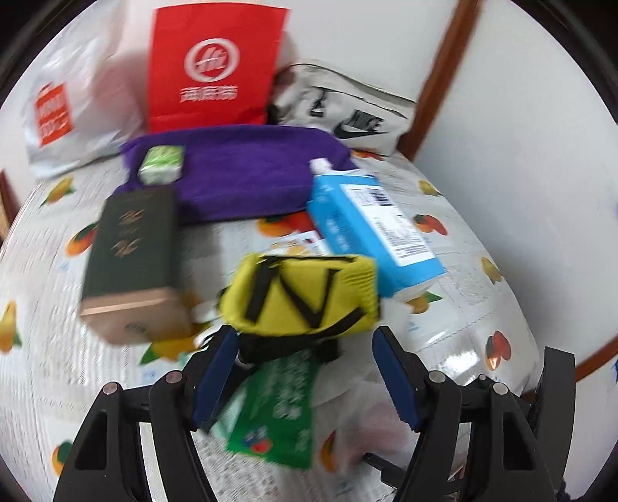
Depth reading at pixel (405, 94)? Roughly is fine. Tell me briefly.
Close to 53 cm.

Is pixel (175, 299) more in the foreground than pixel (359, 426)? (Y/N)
Y

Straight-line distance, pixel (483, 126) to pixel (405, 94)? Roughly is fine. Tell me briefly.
approx 26 cm

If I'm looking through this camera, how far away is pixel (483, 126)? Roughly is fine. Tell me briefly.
Approximately 42 cm.

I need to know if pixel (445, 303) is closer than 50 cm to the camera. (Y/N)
Y

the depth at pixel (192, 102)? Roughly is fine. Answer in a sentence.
The depth is 31 cm.

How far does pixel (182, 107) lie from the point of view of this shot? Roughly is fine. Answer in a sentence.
The camera is 31 cm from pixel (182, 107).

